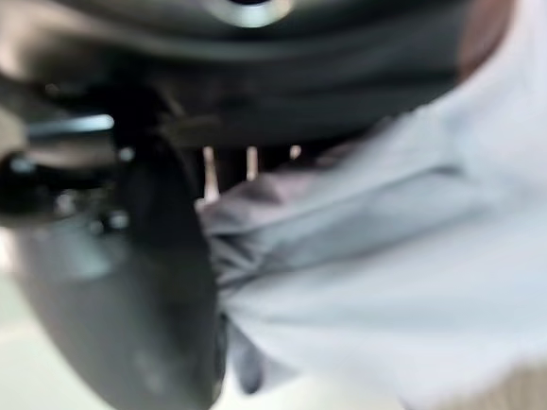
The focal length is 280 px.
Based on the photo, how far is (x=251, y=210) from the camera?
0.367ft

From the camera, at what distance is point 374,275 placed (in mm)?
117

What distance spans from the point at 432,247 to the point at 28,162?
13.8cm

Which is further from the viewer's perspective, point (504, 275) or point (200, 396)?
point (504, 275)

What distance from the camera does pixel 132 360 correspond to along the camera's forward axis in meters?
0.083

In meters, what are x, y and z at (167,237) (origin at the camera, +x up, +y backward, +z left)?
(-0.009, -0.077, 0.029)

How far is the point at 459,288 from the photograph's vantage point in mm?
124

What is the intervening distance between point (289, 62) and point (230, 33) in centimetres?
1.4

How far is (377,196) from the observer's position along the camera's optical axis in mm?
120

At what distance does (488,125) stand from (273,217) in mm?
98

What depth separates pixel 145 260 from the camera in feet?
0.246

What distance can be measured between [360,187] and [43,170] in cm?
9.9

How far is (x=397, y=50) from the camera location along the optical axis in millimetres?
65

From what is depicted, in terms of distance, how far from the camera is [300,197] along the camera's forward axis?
0.111 meters

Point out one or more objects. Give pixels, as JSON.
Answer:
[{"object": "grey cloth", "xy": [396, 245]}]

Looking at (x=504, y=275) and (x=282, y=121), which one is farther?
(x=504, y=275)

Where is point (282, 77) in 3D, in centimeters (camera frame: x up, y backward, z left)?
(3.0, -6.7, -0.2)

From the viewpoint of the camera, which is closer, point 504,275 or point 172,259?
point 172,259
